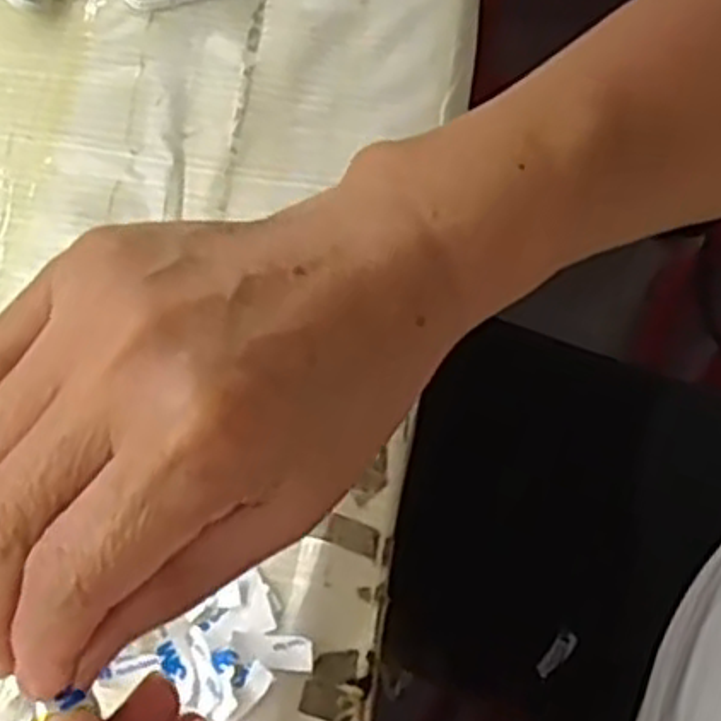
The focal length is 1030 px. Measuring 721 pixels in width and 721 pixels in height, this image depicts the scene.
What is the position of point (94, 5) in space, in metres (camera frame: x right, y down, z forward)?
(-0.116, -0.155, 0.434)

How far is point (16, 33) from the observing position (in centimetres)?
42.9

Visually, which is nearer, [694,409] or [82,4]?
[82,4]

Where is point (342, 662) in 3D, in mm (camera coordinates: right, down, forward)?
(-6, 95, 336)

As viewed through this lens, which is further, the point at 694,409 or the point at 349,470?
the point at 694,409

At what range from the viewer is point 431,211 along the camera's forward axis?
25.6 centimetres

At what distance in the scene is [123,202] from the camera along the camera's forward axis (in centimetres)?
39.8

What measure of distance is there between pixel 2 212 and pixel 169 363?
8.95 inches

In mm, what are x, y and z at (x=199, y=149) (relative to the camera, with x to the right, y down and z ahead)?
(-65, -85, 406)

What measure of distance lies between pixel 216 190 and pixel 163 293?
0.620 ft

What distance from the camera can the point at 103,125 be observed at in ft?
1.347

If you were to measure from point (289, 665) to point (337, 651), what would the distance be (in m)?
0.016

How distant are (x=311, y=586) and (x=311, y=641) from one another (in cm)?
1.7

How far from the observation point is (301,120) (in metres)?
0.411

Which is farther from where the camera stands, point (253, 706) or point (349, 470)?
point (253, 706)

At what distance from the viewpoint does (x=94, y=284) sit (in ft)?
0.741

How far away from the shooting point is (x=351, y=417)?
23.4 centimetres

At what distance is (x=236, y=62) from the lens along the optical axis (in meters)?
0.422

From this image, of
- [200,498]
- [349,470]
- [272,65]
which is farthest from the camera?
[272,65]

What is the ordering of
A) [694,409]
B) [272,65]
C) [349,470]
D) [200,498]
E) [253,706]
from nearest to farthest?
[200,498]
[349,470]
[253,706]
[272,65]
[694,409]

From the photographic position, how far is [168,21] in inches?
16.97

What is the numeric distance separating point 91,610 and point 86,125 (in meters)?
0.254

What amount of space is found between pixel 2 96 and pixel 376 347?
10.22 inches
